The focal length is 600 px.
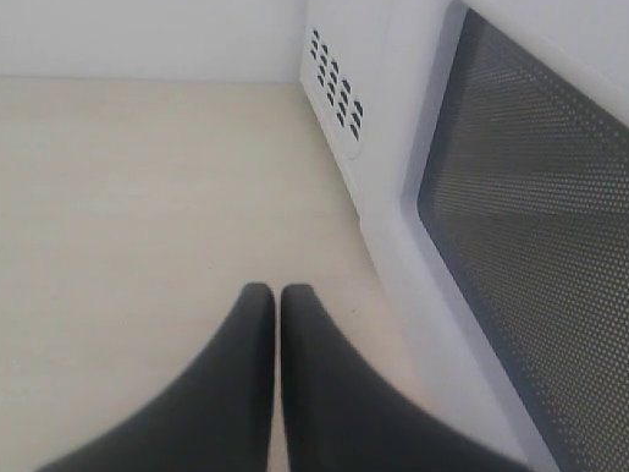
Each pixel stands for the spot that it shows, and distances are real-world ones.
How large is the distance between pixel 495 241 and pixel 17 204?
349 mm

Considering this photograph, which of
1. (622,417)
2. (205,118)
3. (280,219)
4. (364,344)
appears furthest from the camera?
(205,118)

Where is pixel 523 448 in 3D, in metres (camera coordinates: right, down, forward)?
(0.078, 0.079, 0.239)

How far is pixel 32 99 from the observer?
0.582 meters

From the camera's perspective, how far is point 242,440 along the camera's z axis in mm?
64

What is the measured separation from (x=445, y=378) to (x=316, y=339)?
0.225 m

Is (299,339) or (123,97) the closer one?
(299,339)

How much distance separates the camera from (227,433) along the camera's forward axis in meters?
0.065

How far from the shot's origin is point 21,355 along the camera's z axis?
336 millimetres

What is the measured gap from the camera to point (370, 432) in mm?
66

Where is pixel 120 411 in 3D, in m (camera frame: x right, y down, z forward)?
(-0.101, 0.090, 0.315)

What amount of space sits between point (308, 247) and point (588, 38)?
0.881 feet

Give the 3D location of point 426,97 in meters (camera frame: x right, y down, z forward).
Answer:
(0.061, -0.075, 0.325)

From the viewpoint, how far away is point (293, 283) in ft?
1.341

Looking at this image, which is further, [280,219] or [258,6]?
[258,6]

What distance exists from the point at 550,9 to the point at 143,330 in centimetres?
27.3

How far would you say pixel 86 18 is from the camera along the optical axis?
1.905 feet

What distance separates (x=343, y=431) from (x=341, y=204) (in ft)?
1.405

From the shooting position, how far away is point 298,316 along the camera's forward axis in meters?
0.099

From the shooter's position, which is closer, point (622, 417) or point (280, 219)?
point (622, 417)

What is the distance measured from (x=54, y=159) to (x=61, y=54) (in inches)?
6.38

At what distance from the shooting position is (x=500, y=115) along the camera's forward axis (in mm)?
264

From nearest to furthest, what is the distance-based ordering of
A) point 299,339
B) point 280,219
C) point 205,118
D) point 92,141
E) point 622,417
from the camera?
point 299,339, point 622,417, point 280,219, point 92,141, point 205,118
